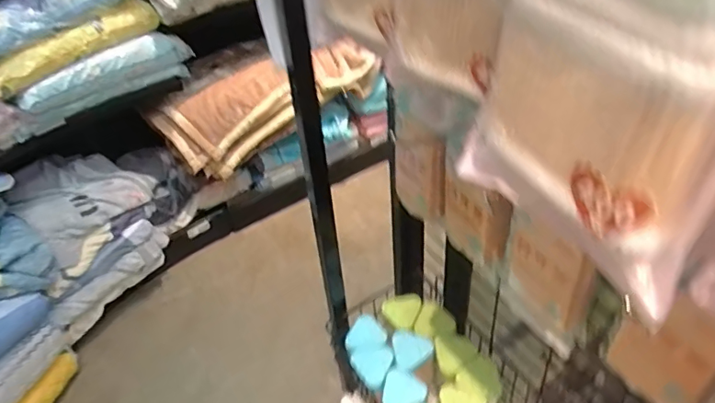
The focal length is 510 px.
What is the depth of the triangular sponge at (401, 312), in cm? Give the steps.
Opposite edges: (381, 311), (420, 311)
Real size ≈ 5.1 cm
Apparent size = 420 − 381 = 39 px
Depth = focal length × real size ÷ apparent size = 510 × 5.1 ÷ 39 = 66.7 cm
